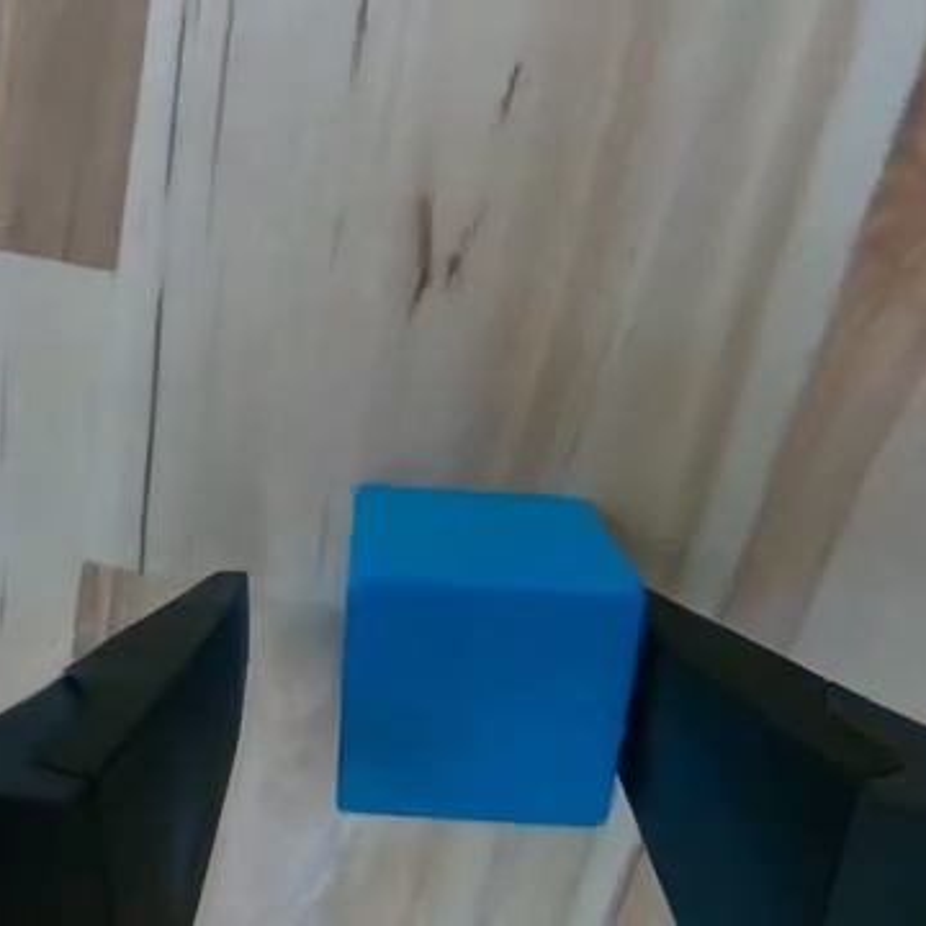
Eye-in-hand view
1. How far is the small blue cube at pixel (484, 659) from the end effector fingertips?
2.2 centimetres
